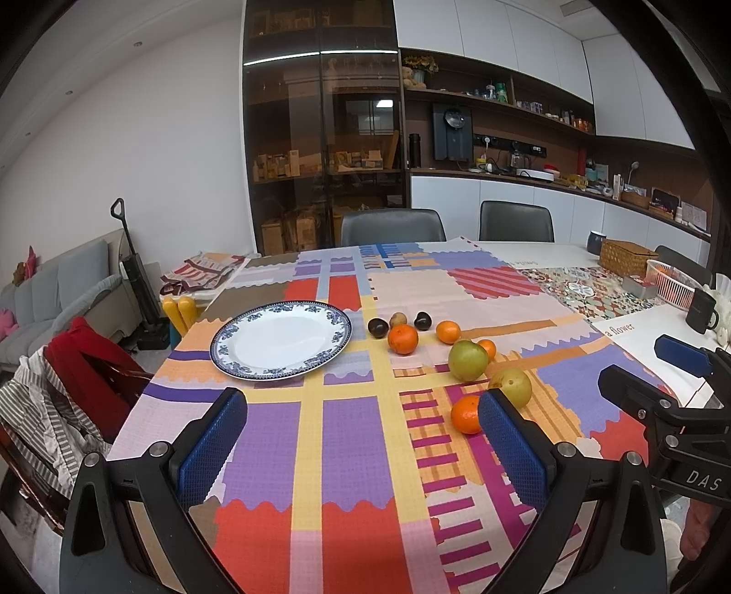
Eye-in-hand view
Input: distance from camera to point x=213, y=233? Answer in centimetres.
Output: Around 166.2 centimetres.
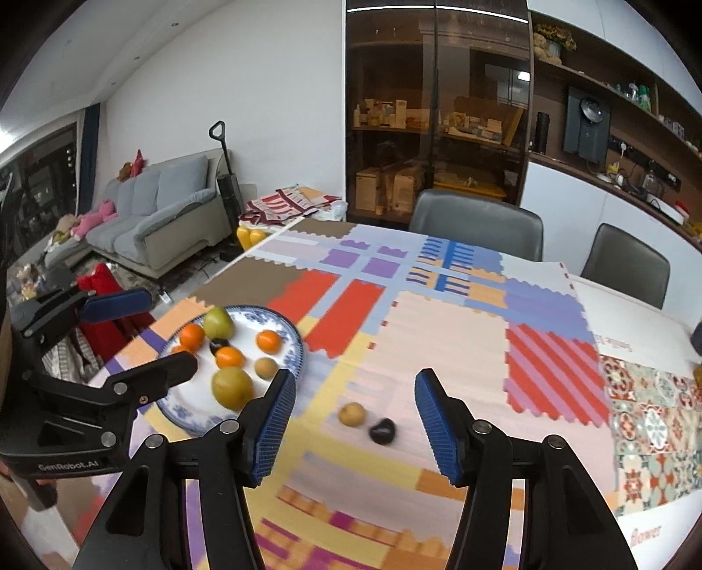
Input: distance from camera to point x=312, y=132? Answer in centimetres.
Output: Around 146.8 centimetres.
